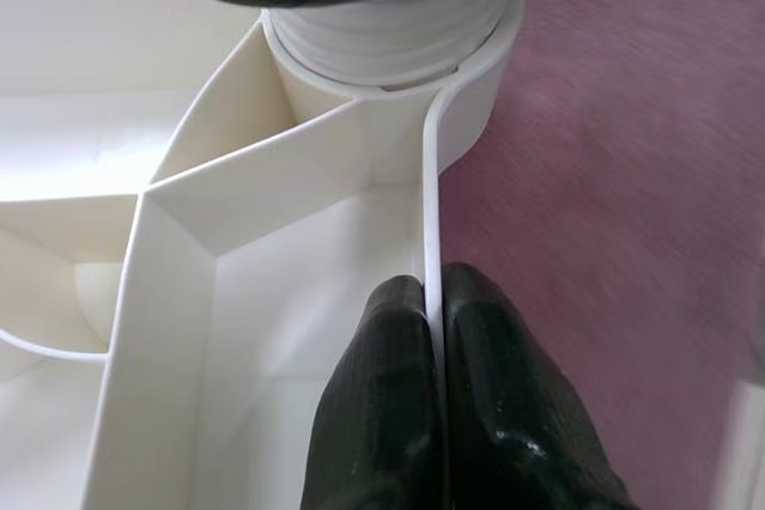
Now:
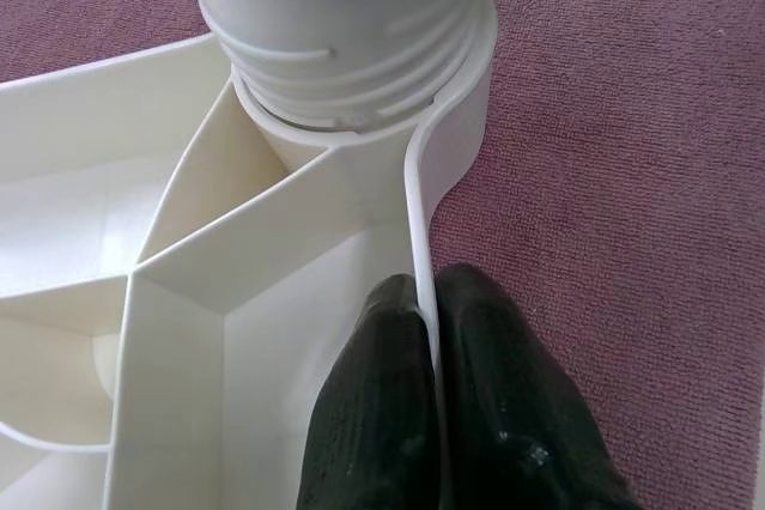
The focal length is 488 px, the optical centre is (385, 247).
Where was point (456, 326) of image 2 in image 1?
on the gripper
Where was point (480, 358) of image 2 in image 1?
on the gripper
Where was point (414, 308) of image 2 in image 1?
on the gripper
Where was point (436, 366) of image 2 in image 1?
on the gripper
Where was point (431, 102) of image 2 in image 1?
moved
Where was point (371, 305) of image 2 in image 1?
on the gripper
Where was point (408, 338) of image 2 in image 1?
on the gripper
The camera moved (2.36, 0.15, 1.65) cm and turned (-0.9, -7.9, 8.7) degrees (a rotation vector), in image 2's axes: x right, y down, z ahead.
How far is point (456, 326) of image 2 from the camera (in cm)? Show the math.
Match in image 1: it moves with the camera, so can't triangulate
Estimated depth ≈ 7.1 cm
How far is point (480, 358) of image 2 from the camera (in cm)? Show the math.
Match in image 1: it moves with the camera, so can't triangulate
Estimated depth ≈ 6.5 cm
